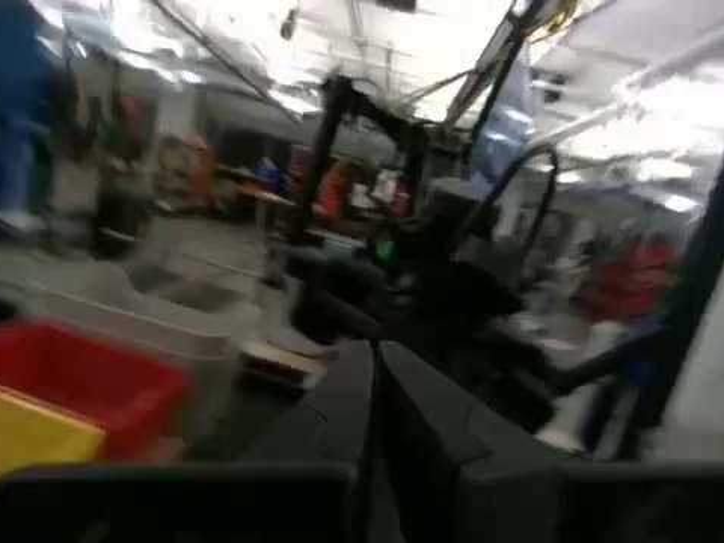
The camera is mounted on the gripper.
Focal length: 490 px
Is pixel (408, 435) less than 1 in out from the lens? No
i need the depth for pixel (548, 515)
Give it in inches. 1.6 in
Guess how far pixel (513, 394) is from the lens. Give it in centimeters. 33.7 cm
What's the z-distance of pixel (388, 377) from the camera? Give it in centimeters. 8.9 cm
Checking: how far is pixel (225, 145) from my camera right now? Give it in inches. 169.8 in
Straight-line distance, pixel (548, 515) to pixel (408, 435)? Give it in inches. 1.6 in
